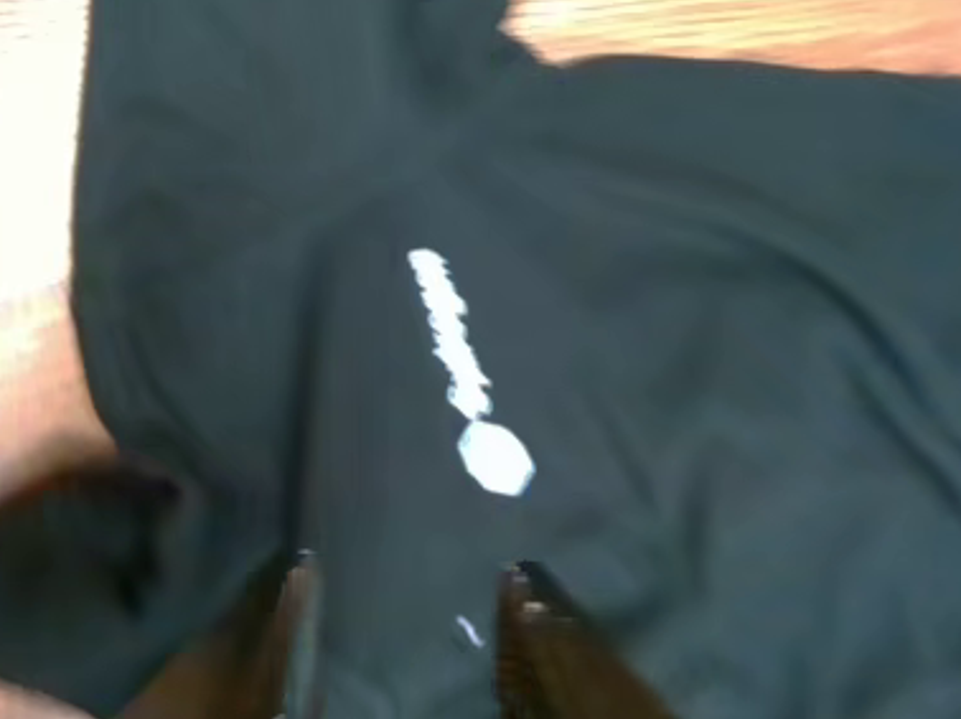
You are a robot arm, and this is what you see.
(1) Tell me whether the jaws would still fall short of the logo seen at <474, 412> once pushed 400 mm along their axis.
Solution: no
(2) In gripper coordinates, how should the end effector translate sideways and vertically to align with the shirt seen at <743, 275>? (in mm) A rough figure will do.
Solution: right 145 mm and down 77 mm
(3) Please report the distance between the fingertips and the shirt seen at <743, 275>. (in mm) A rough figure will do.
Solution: 304 mm
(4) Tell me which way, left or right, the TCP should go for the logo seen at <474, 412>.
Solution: right
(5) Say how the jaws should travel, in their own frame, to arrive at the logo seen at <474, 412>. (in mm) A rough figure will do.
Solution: right 25 mm, down 112 mm and forward 203 mm
